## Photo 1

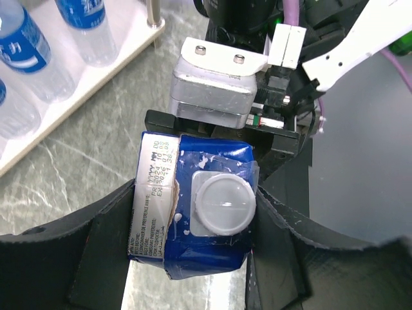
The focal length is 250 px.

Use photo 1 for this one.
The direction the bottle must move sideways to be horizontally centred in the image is right.
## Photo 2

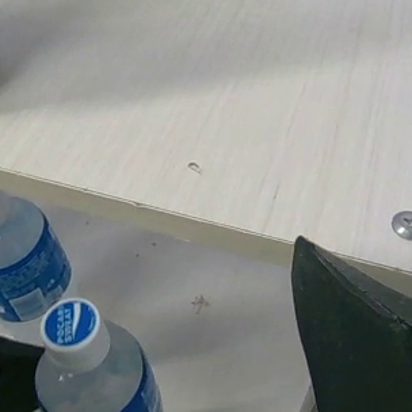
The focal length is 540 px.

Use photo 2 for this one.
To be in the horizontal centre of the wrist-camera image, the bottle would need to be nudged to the right.
